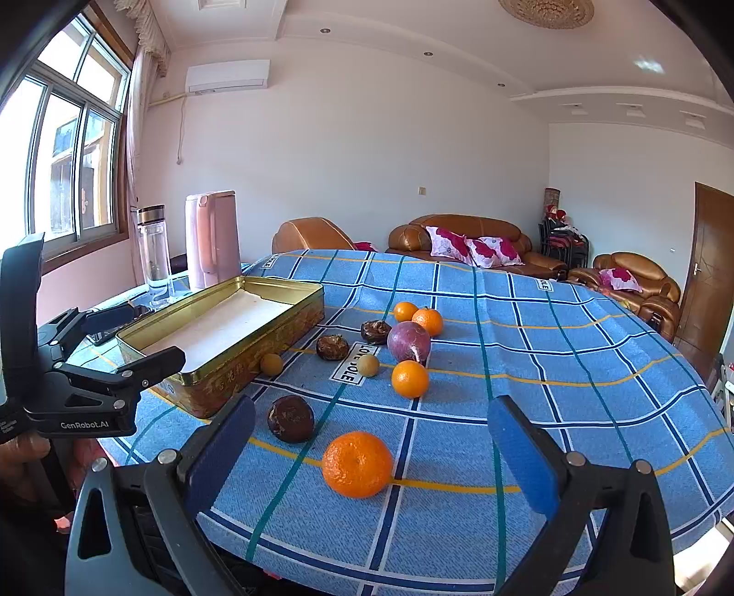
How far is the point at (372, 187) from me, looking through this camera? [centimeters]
270 centimeters
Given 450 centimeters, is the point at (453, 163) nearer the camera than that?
Yes
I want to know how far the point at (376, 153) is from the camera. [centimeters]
256 centimeters
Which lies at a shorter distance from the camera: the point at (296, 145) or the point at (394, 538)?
The point at (394, 538)
